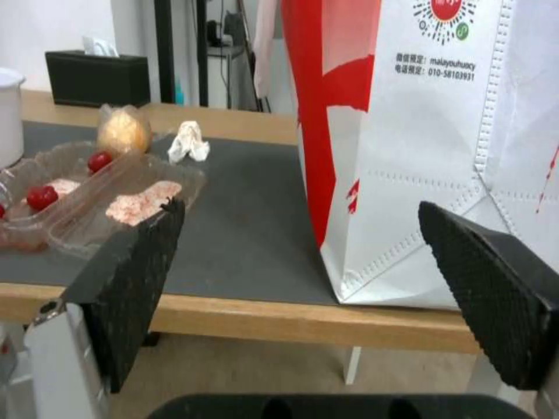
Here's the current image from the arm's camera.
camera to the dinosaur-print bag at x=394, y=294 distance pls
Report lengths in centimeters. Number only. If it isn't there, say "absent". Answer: absent
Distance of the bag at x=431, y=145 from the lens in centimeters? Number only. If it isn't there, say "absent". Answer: 21.9
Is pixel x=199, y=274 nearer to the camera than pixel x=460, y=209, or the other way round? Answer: pixel x=460, y=209
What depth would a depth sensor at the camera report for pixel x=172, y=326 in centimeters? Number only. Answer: 25.8
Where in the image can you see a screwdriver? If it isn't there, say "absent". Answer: absent
